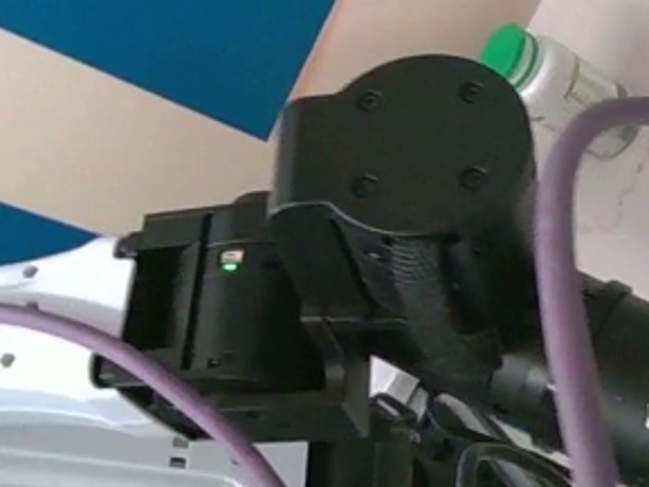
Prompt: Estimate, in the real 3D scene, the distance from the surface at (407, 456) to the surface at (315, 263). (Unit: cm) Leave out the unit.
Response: 28.6

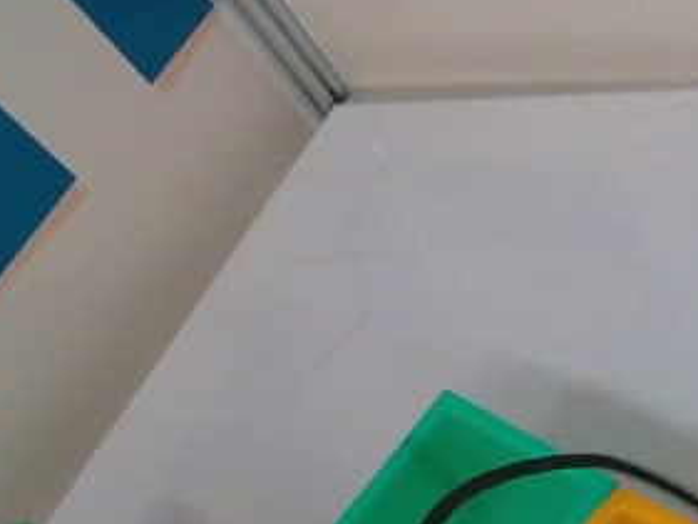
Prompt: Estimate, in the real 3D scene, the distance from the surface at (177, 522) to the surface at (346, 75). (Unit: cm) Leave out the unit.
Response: 47.7

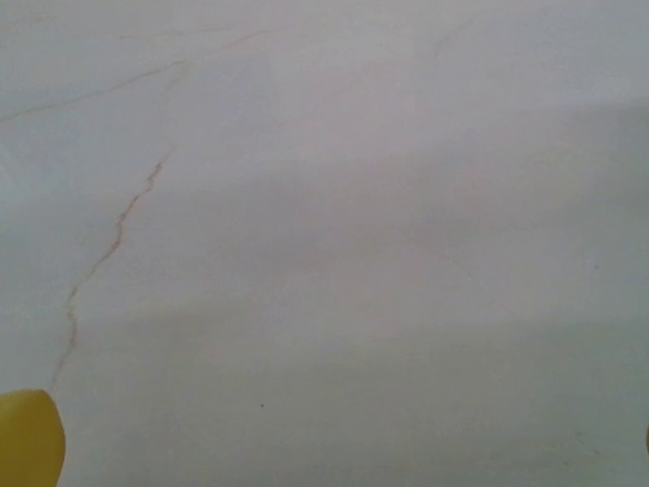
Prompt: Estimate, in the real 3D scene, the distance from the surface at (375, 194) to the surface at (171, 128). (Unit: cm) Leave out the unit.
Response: 9.7

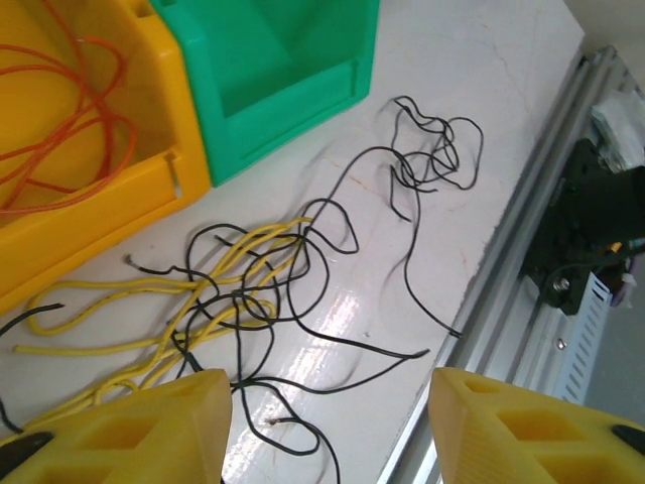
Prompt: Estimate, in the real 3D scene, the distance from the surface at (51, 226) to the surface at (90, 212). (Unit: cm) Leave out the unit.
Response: 1.3

